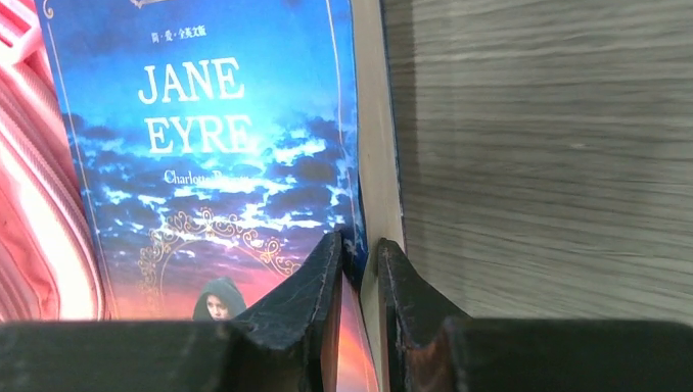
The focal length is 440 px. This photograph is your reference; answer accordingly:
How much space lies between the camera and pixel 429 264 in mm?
158

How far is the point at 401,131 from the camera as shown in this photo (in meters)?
0.148

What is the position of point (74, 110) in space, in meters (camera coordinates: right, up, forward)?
(-0.107, 0.034, 0.178)

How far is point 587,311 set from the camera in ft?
0.400

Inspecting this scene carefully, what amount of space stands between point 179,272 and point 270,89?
0.088 meters

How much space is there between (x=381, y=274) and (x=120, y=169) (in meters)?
0.120

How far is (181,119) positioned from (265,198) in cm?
4.2

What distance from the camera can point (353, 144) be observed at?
0.134 meters

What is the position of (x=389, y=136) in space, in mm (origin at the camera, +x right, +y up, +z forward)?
(14, 19, 140)

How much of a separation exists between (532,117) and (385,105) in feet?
0.144

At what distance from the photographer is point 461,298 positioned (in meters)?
0.153

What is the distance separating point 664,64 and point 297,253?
4.66 inches

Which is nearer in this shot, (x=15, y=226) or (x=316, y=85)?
(x=316, y=85)

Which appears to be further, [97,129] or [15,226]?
[15,226]

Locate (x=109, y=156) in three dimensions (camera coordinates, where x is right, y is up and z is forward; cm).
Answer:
(-9.3, 1.5, 17.8)

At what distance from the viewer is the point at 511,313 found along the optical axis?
140 mm

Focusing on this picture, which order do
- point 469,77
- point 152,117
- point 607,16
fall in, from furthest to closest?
point 152,117 → point 469,77 → point 607,16

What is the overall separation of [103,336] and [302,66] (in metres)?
0.112

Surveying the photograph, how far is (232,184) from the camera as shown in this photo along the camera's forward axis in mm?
159

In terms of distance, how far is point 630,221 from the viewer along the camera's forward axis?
10.6cm

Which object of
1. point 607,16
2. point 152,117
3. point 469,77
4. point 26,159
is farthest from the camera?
point 26,159

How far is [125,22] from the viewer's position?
0.157m

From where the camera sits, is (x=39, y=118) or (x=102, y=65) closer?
(x=102, y=65)
